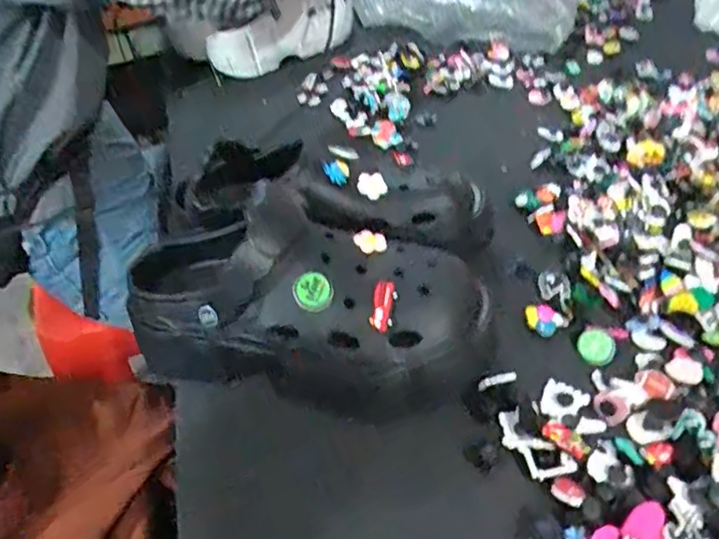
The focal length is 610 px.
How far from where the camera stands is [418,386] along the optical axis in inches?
16.26

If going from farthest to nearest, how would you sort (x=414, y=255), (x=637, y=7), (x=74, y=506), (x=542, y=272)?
(x=637, y=7) → (x=74, y=506) → (x=542, y=272) → (x=414, y=255)

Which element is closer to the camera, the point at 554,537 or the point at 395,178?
the point at 554,537

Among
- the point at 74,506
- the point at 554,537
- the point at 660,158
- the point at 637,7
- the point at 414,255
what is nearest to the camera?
the point at 554,537

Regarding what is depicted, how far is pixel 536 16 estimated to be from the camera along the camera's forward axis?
0.86m

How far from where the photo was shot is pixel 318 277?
0.41m

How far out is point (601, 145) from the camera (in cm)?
62.8

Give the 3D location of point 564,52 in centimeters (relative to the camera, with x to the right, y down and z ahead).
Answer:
(27.8, -29.4, 82.4)

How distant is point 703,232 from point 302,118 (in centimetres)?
48.4

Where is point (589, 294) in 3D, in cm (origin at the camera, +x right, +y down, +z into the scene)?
(18.6, 2.0, 49.1)

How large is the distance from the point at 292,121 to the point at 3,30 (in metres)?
0.35

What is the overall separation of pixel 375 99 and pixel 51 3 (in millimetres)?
398

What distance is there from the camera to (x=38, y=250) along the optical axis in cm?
86.3

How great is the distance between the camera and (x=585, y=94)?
0.72m

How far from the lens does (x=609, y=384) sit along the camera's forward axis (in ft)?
1.39

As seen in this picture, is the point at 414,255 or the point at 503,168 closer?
the point at 414,255

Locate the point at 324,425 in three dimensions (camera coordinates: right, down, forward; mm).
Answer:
(-25, 110, 429)

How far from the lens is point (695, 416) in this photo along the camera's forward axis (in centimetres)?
37.6

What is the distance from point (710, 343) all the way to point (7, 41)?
0.81m

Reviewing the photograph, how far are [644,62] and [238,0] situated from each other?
50.9cm

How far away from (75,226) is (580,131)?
66.1cm

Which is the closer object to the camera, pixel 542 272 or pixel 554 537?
pixel 554 537

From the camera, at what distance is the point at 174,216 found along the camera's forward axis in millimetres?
523
